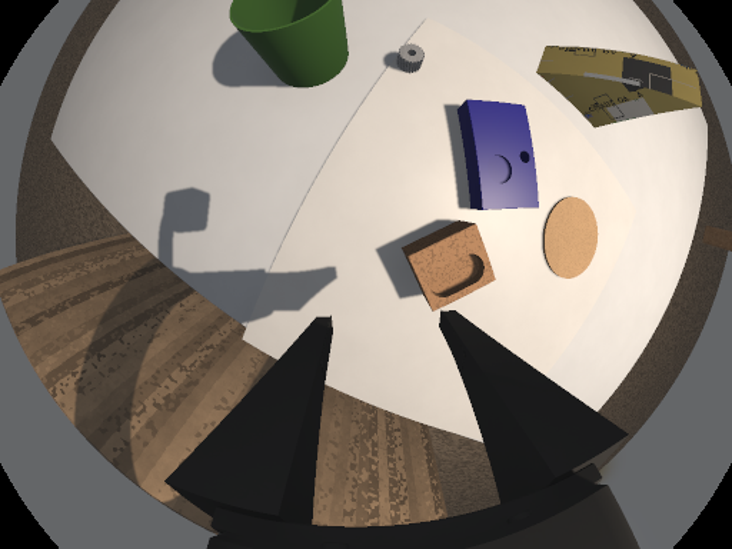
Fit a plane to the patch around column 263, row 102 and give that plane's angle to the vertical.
About 90°.
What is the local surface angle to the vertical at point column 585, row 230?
About 90°.
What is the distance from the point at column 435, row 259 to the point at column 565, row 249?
About 177 mm.
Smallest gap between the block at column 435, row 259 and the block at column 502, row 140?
About 17 mm.
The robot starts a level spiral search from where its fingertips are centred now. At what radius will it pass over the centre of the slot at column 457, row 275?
About 63 mm.
